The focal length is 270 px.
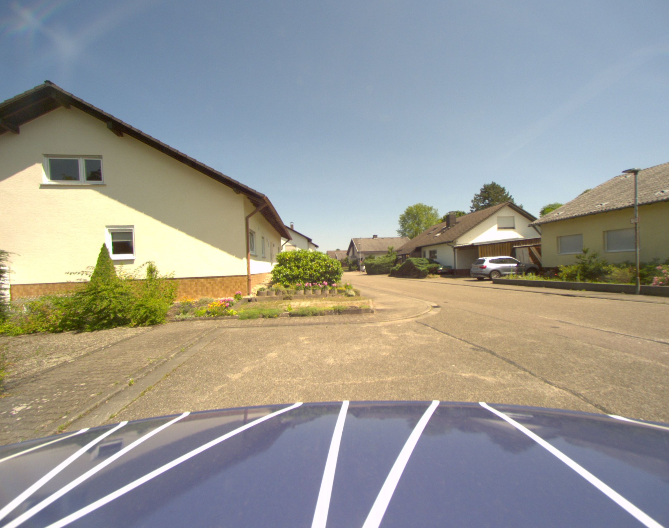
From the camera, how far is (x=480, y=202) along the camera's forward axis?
176ft

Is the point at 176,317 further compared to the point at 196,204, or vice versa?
the point at 196,204

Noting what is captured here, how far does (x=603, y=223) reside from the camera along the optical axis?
14.4 metres

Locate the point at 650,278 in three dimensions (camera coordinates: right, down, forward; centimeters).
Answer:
(1296, 58, 1026)

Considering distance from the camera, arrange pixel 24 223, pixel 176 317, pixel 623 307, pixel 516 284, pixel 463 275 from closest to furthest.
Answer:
pixel 176 317 < pixel 623 307 < pixel 24 223 < pixel 516 284 < pixel 463 275

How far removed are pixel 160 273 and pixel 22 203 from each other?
5.22m

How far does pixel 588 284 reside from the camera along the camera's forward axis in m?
12.9

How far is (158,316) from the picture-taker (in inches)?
289

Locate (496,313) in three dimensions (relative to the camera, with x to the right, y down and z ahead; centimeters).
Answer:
(544, 167, 859)

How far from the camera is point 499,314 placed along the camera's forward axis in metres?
8.44

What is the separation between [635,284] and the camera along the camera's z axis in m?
10.5

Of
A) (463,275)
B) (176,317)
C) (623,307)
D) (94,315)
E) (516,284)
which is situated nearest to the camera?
(94,315)

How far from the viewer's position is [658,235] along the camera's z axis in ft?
39.5

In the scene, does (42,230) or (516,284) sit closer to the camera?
(42,230)

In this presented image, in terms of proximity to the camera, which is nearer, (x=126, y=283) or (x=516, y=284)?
(x=126, y=283)

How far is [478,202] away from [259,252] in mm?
54876

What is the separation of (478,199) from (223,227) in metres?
58.6

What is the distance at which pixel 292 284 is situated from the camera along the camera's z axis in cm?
1176

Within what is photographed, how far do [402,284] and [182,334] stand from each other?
16796 mm

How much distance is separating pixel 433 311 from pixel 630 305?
6873 millimetres

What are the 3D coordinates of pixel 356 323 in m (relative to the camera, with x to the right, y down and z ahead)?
(0.69, 1.77, 7.85)

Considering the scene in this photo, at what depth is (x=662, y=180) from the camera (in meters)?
14.7

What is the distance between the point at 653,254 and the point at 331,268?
15.7 m
